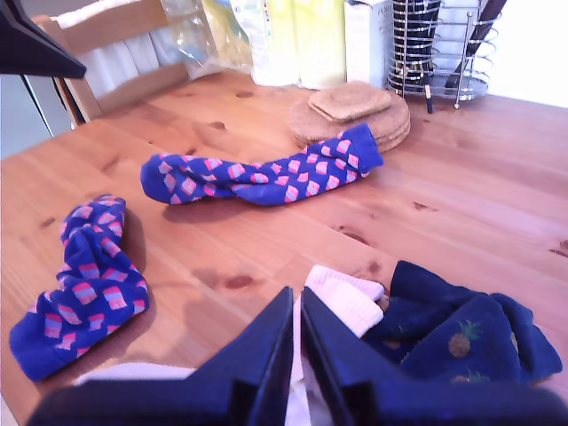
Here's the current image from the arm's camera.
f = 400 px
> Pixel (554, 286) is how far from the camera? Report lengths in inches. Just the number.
14.0
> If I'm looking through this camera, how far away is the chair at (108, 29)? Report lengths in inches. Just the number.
30.5
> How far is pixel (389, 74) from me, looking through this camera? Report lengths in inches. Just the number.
27.5
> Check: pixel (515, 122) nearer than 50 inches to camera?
yep
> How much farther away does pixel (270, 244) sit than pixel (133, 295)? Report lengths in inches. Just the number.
2.6
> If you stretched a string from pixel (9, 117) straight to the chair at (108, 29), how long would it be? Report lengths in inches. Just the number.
50.2
